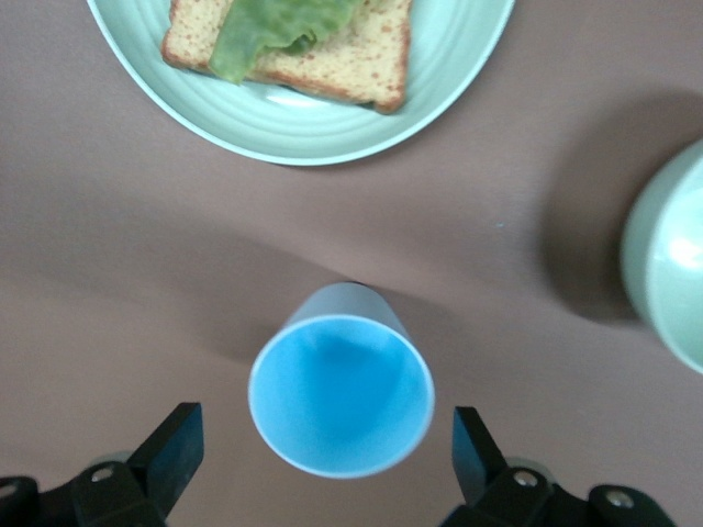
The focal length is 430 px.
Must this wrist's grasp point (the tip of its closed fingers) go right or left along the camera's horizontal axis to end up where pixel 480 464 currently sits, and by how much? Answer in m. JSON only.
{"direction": "right", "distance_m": 0.045}

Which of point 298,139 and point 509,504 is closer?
point 509,504

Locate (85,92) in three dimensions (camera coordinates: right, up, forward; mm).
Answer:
(-142, 92, 222)

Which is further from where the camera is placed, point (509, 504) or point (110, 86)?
point (110, 86)

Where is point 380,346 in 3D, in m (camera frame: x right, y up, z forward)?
(0.015, -0.047, 0.257)

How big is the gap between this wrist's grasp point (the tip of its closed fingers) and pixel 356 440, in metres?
0.047

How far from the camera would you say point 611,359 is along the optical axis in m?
0.267

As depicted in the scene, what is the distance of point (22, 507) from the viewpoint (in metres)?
0.095

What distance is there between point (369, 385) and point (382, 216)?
96 mm

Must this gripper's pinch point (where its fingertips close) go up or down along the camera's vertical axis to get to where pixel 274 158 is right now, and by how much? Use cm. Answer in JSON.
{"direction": "up", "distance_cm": 11.5}

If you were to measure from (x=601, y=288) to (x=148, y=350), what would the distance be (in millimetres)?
278

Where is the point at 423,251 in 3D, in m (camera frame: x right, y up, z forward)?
(0.040, 0.009, 0.247)

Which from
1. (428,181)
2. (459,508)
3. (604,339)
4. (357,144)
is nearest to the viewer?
(459,508)

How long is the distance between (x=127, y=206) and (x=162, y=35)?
0.300ft

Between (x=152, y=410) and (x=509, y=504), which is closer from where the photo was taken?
(x=509, y=504)

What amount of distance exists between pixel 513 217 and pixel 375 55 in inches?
4.59

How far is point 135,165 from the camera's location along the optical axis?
0.231 meters

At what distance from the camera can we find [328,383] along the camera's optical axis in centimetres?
24.6

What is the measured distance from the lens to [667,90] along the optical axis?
0.740 ft

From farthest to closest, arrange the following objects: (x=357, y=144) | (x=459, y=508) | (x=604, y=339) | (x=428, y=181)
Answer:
1. (x=604, y=339)
2. (x=428, y=181)
3. (x=357, y=144)
4. (x=459, y=508)

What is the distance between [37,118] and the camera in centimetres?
22.4

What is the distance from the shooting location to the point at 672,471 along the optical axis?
28.9cm

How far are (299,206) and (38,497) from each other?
170 millimetres

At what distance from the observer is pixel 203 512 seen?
11.52 inches

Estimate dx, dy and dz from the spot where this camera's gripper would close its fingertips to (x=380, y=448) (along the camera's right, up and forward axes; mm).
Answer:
(22, -20, 30)

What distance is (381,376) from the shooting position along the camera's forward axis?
239 millimetres

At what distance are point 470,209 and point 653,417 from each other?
19.0 cm
